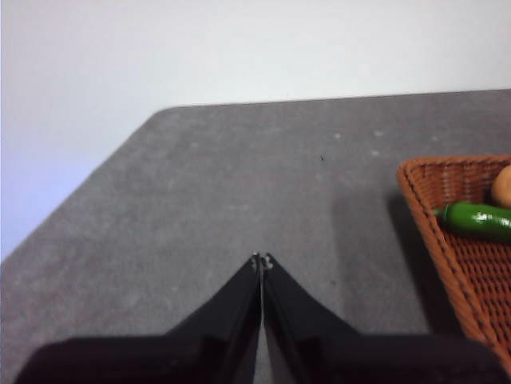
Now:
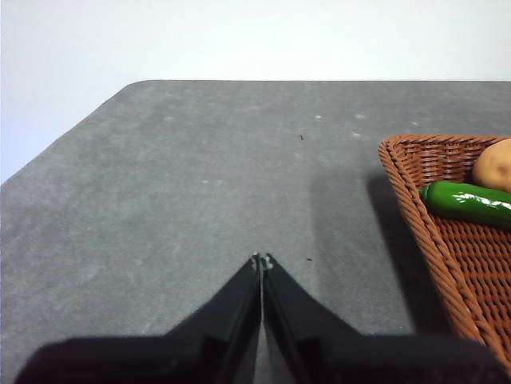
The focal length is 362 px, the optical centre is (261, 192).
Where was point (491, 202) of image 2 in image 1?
[508, 222]
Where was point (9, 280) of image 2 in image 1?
[60, 309]
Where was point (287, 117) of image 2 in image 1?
[307, 138]
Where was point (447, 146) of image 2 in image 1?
[465, 167]
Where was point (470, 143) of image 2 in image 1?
[488, 164]
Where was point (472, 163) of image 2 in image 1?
[490, 183]
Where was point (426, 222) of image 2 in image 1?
[444, 250]
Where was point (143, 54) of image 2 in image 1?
[168, 83]
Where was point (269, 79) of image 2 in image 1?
[288, 99]
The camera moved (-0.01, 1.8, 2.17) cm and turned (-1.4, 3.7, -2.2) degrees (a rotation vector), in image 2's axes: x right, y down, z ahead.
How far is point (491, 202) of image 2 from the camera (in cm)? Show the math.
Match in image 1: (508, 222)
Lens distortion: small
Without the rotation = (508, 222) rotated by (1.4, -3.7, 2.2) degrees = (474, 221)
Shift in y = 221 - 202 = 19 px
Pixels from centre = 221 - 192 = 29 px
Depth = (focal length × move down - pixels from centre × move ahead) / shift = (362 × 1.8 - 29 × 2.17) / 19 = (651.6 - 62.93) / 19 = 588.67 / 19 = 31.0 cm
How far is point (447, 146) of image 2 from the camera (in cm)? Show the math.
Match in image 1: (465, 167)
Lens distortion: small
Without the rotation = (465, 167) rotated by (1.4, -3.7, 2.2) degrees = (436, 166)
Shift in y = 166 - 146 = 20 px
Pixels from centre = 166 - 192 = -26 px
Depth = (focal length × move down - pixels from centre × move ahead) / shift = (362 × 1.8 - (-26) × 2.17) / 20 = (651.6 - (-56.42)) / 20 = 708.02 / 20 = 35.4 cm
